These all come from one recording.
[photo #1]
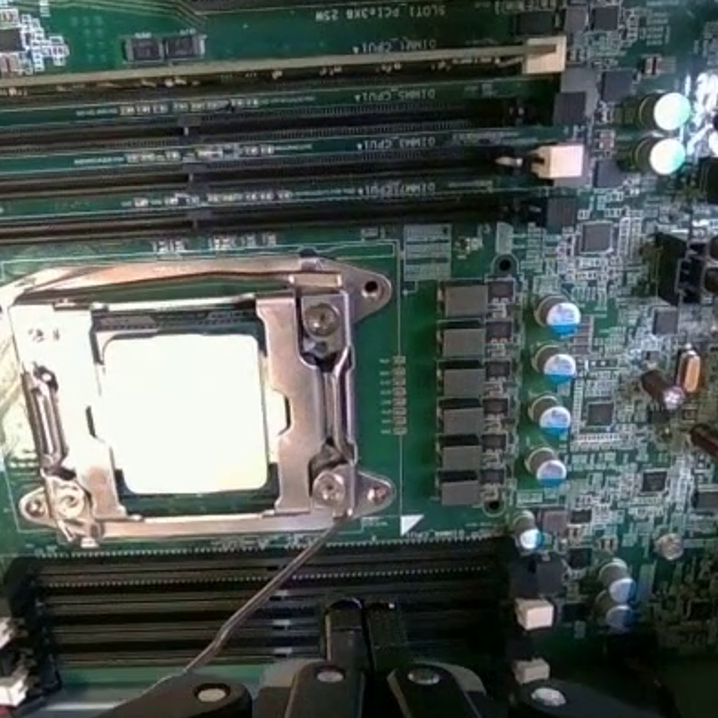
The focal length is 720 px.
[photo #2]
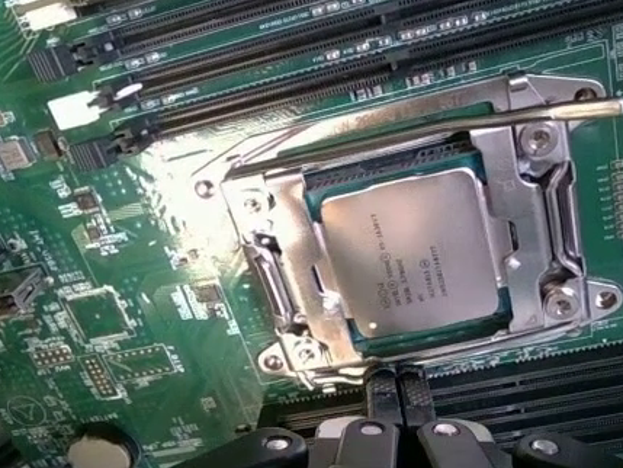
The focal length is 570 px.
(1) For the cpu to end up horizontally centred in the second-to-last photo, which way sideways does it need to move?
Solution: Right
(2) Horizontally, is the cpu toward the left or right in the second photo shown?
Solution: Right
